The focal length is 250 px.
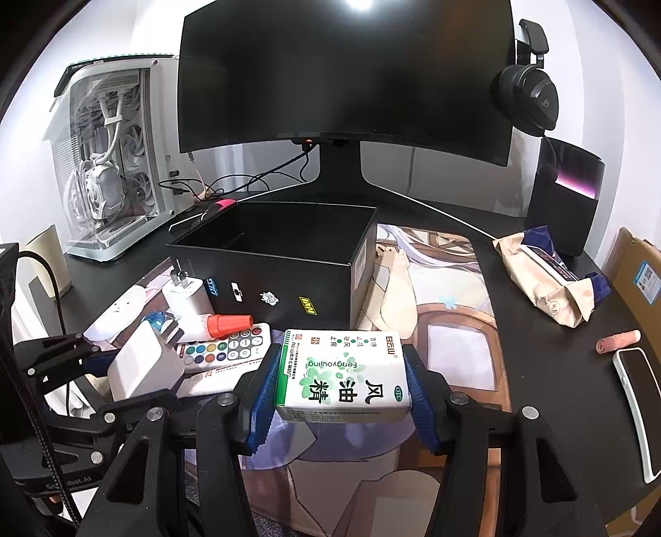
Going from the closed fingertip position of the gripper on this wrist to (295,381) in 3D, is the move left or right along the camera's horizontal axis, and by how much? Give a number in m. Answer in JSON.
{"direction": "left", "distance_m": 0.020}

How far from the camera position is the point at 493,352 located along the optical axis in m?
0.18

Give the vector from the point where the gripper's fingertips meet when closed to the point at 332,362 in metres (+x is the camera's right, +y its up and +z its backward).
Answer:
(-0.005, 0.005, 0.025)

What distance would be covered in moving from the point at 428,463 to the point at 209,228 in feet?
0.92

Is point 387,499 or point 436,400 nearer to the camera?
point 436,400

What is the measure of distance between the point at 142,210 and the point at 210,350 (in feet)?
1.68

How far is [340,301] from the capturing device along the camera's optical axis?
6.80 inches

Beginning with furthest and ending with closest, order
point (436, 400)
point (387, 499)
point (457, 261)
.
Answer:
point (457, 261) → point (387, 499) → point (436, 400)

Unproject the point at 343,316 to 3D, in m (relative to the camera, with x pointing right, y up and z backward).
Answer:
(0.001, -0.021, -0.181)

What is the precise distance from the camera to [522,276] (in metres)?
0.25

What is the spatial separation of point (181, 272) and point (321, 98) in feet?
1.01

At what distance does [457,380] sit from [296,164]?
56.4 centimetres

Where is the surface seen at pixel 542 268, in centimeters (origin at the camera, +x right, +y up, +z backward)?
(23.9, 2.2, -23.3)

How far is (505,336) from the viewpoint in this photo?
19.6 cm

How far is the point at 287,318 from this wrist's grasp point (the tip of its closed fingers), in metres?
0.08

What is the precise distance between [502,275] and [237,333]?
0.30 m

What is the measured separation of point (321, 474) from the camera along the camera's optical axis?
11.4 cm

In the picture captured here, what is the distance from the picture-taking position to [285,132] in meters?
0.34

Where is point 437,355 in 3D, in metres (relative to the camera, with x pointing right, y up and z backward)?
(0.074, -0.053, -0.183)

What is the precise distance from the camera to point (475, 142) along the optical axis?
0.921 ft

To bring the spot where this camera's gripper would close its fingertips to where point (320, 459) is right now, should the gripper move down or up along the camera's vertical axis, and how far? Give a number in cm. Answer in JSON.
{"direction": "down", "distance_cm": 6.3}

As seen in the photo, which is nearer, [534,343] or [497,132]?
[534,343]

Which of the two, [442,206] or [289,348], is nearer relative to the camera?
[289,348]

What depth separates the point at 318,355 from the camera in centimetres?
10.7

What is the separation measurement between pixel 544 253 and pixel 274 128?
17.50 inches

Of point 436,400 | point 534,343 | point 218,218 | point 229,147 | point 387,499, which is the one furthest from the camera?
point 229,147

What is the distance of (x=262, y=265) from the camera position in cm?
17.5
